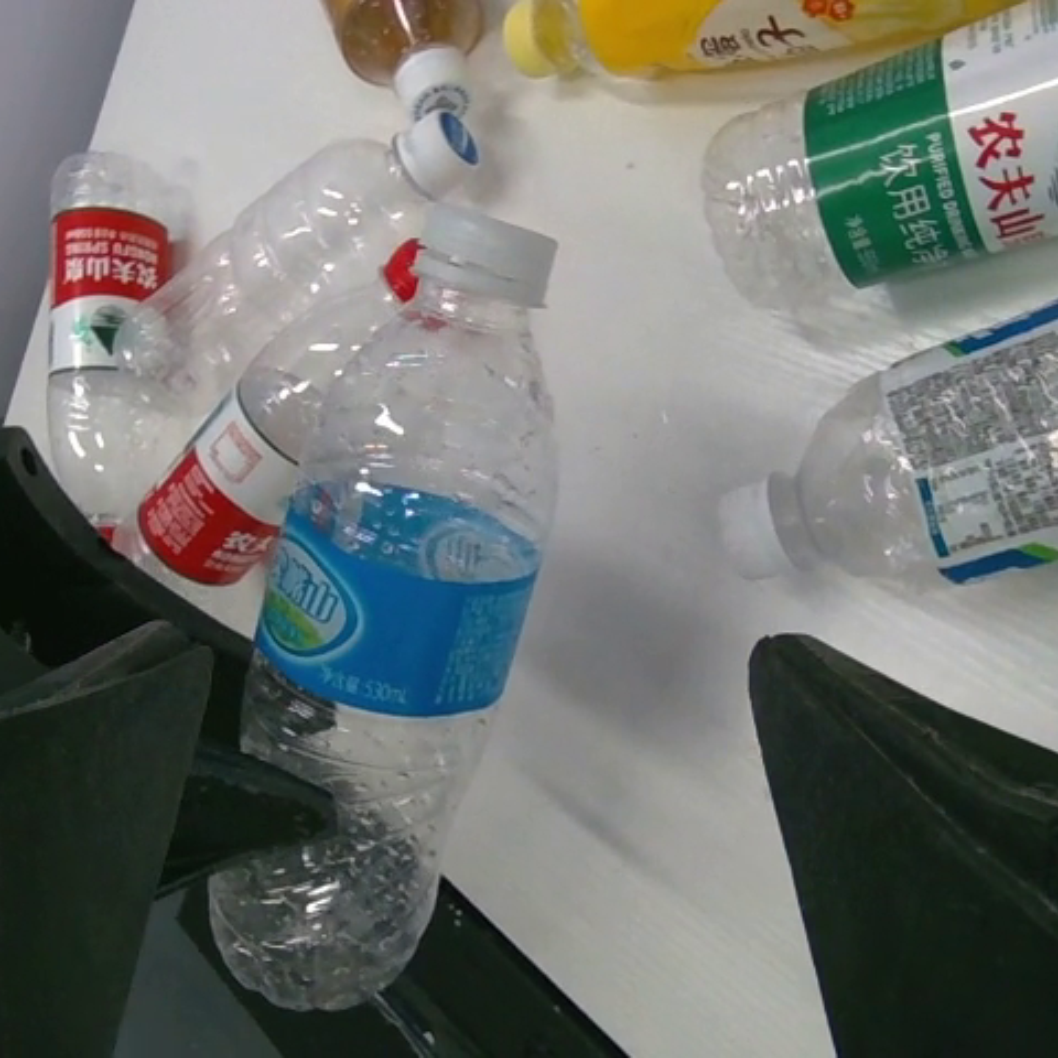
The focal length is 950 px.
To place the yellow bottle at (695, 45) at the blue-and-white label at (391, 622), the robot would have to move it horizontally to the left in the image.
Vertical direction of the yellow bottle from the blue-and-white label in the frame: up
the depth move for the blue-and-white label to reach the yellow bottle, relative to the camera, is farther
